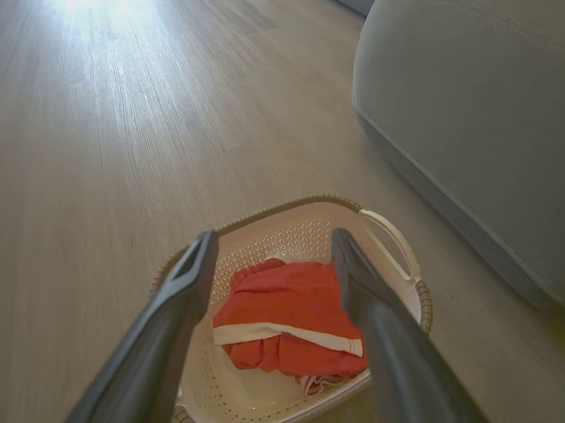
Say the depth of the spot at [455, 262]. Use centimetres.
50.2 centimetres.
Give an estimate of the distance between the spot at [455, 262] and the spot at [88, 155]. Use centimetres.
86.1 centimetres.
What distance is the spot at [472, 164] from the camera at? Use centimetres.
37.9 centimetres.
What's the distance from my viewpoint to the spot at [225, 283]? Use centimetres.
43.9 centimetres.
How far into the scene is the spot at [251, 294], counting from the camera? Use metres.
0.410 metres.
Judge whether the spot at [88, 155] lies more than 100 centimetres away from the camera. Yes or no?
No.
